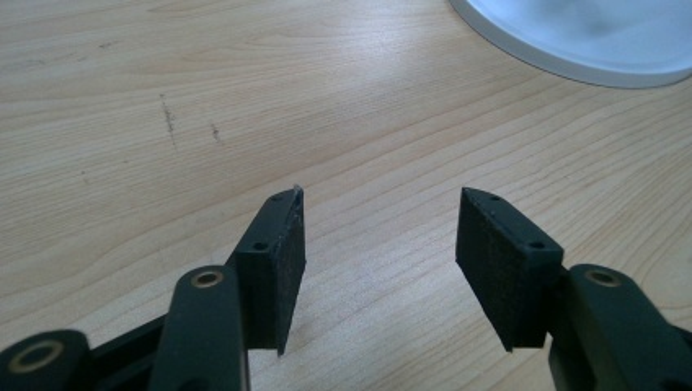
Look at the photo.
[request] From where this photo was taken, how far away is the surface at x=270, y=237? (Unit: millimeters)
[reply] Roughly 79 mm
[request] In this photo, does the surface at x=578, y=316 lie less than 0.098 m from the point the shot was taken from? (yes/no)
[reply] Yes
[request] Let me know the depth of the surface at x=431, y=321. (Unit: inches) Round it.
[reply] Roughly 6 in
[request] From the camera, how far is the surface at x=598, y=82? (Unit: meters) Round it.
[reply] Roughly 0.23 m
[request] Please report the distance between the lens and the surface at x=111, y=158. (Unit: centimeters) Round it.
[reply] Roughly 17 cm
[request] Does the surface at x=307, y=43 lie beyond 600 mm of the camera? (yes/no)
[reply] No
